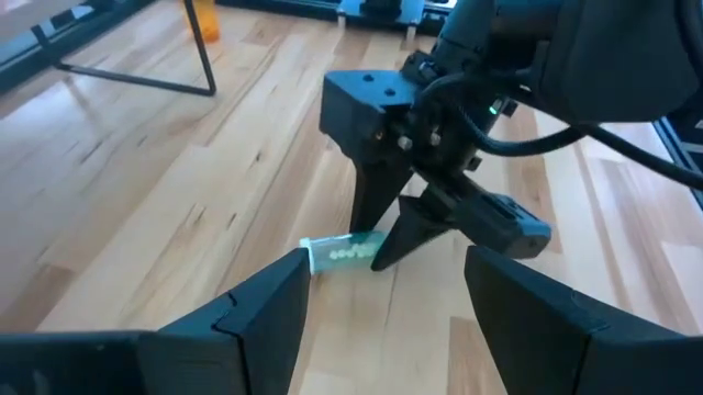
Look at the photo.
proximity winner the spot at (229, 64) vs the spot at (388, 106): The spot at (388, 106).
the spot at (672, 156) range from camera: 38.4 cm.
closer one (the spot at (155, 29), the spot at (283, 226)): The spot at (283, 226).
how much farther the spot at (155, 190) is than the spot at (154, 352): 27.1 cm.
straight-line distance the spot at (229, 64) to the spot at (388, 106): 34.5 cm.
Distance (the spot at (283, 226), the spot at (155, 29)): 40.8 cm.
